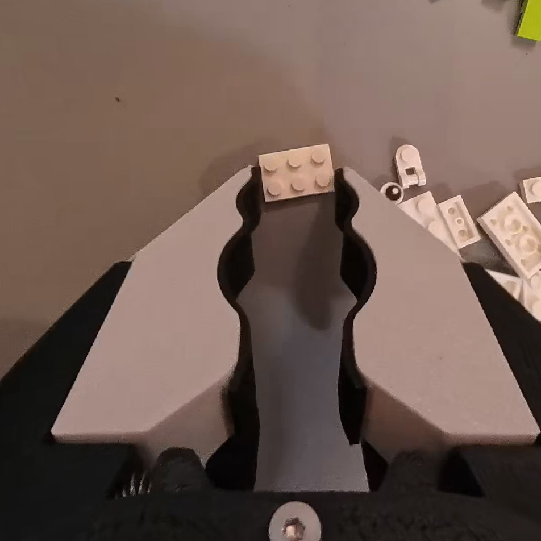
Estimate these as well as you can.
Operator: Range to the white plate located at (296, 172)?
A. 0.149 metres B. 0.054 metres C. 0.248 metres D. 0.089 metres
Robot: A.
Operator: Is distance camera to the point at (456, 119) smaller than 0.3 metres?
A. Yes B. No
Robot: A.
